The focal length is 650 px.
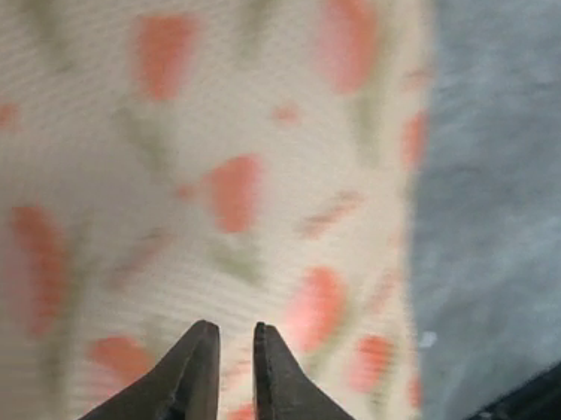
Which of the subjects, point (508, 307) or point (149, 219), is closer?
point (149, 219)

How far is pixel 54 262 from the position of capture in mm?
148

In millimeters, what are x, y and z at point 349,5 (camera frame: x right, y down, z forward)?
(18, -54, 175)

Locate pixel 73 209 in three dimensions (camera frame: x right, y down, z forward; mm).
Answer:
(-48, 0, 148)

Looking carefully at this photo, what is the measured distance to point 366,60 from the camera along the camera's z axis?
0.19m

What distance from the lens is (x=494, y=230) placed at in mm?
355

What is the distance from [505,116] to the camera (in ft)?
1.08

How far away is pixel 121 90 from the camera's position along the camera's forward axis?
146mm

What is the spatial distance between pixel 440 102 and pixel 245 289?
0.15 meters

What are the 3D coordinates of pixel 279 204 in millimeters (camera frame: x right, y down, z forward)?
(0, -1, 187)

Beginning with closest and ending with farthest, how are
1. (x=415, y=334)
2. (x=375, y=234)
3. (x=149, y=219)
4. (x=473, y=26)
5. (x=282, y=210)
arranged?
(x=149, y=219) < (x=282, y=210) < (x=375, y=234) < (x=473, y=26) < (x=415, y=334)

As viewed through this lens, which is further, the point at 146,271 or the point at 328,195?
the point at 328,195

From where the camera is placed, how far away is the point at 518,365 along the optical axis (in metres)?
0.43

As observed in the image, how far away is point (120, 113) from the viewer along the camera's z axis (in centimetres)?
14.7

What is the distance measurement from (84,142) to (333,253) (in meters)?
0.09

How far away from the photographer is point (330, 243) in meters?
0.20

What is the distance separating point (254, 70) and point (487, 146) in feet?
0.64

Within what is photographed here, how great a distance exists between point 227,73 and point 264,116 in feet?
0.06

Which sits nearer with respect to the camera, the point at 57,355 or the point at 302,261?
the point at 57,355

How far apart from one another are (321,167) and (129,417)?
117 mm

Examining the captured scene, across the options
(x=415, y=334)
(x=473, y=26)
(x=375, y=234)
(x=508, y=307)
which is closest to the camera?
(x=375, y=234)

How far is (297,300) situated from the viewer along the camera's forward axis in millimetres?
202

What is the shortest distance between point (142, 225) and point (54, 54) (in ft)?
0.15
